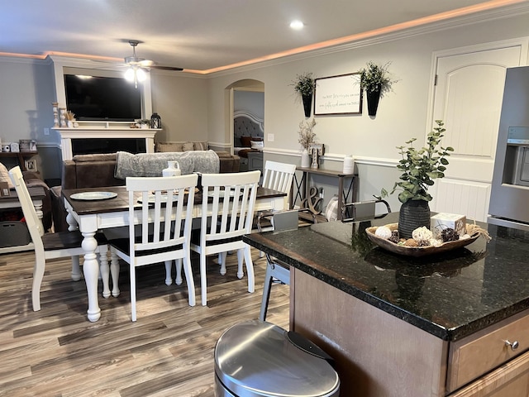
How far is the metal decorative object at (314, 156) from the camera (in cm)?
558.2
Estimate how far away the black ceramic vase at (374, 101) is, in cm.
475.8
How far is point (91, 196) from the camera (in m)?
3.143
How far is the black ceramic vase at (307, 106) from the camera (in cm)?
569.5
